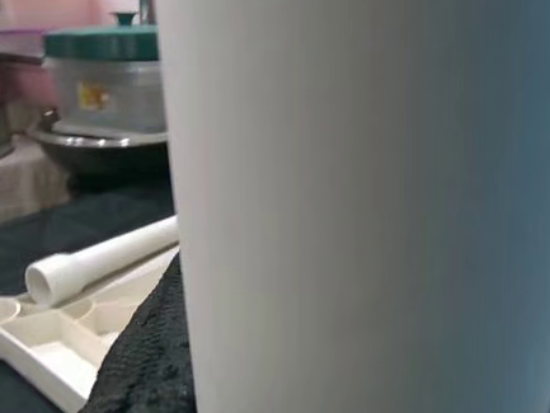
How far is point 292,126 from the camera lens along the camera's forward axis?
0.158ft

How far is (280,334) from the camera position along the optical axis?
5.7cm

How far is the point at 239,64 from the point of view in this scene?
49 mm

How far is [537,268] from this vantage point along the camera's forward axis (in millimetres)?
53

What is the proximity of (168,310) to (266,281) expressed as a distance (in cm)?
2.4

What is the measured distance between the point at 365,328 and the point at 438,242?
0.012 metres

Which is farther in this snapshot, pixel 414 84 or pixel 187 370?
pixel 187 370

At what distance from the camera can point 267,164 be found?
0.050 meters

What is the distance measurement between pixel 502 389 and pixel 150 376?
42 mm

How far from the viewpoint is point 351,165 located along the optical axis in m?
0.048

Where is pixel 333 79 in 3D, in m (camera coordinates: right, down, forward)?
(0.005, -0.011, 0.046)

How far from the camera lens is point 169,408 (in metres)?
0.063

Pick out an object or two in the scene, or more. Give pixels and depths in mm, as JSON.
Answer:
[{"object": "leg", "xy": [384, 193], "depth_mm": 49}]

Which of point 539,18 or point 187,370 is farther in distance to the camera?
point 187,370

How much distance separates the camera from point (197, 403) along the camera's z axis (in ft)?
0.212

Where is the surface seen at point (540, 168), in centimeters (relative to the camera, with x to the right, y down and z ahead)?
(2.5, -0.4, 4.8)
